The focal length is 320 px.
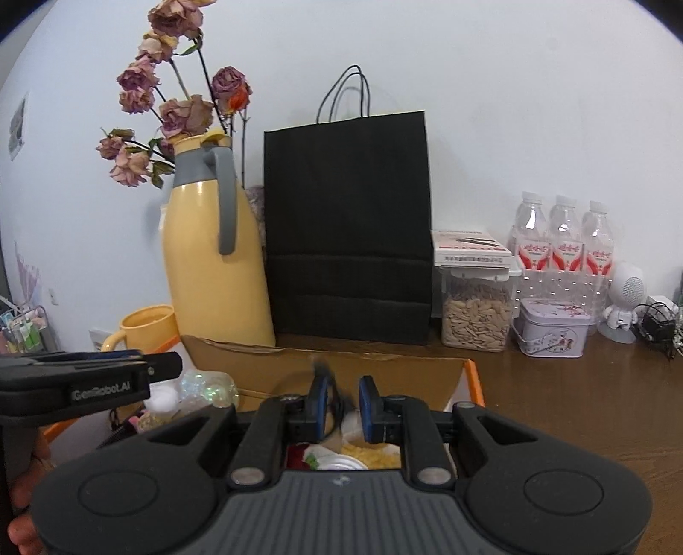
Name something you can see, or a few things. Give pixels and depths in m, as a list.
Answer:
- lilac printed tin (551,329): 0.369 m

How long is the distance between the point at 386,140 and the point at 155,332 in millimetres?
410

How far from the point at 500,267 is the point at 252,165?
48.2 centimetres

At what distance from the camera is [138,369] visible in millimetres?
125

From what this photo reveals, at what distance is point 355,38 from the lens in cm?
41.5

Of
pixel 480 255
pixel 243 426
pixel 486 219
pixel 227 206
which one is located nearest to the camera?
pixel 243 426

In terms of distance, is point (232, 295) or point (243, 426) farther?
point (232, 295)

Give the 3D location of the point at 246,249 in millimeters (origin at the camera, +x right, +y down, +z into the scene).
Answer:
(-121, -73, 385)

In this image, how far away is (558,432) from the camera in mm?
250

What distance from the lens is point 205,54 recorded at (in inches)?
19.30

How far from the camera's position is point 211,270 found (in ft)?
1.188

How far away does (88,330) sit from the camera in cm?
99.1

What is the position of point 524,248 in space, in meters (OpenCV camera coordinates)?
(0.280, -0.091, 0.426)

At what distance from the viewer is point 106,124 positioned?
632 mm

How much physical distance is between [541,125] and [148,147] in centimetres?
70.0

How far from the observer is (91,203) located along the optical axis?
29.53 inches

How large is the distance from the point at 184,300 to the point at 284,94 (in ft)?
1.373

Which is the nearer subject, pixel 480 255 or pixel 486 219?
pixel 480 255
